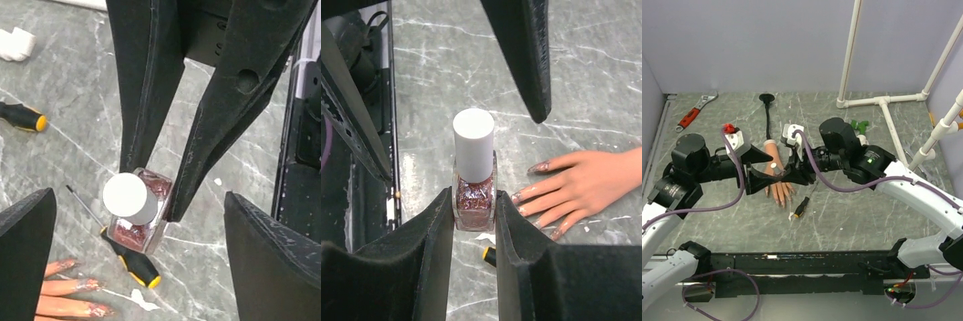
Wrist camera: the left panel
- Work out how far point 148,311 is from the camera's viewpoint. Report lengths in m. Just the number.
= 0.417
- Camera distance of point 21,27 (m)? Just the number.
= 0.618
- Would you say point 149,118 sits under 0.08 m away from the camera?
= No.
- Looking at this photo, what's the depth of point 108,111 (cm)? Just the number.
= 54.8
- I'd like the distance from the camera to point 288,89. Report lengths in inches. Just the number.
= 23.9
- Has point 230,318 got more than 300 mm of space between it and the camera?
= Yes.
